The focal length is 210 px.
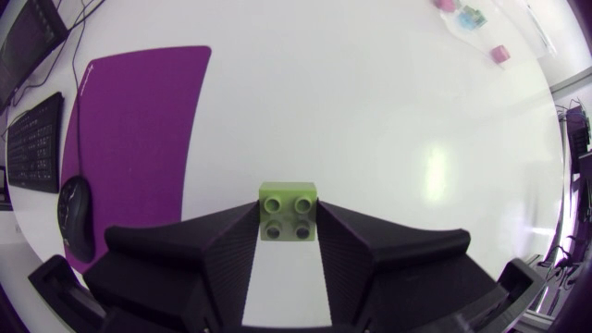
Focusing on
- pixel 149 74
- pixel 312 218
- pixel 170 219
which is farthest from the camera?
pixel 149 74

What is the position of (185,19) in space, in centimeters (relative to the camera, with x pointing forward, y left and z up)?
(22.7, 14.3, 18.4)

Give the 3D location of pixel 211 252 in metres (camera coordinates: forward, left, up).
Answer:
(0.045, 0.019, -0.025)

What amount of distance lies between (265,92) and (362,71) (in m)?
0.116

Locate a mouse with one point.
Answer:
(75, 217)

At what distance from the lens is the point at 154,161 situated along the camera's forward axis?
7.72 inches

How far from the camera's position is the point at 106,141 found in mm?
196

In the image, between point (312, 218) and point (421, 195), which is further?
point (421, 195)

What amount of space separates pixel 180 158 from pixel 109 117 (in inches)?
5.27

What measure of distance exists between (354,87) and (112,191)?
0.316m

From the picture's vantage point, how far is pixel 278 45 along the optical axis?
0.735ft

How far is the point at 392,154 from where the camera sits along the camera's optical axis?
0.210 m

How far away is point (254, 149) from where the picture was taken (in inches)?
8.06

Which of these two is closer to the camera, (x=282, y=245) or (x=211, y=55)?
(x=282, y=245)

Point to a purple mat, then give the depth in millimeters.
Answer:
(129,139), 198 millimeters

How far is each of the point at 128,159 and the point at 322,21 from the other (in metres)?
0.295

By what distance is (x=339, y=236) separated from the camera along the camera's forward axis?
6.9 cm

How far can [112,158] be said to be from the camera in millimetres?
193

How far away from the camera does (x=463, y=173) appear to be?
212 millimetres

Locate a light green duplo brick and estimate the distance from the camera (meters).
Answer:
(288, 196), 0.106 meters
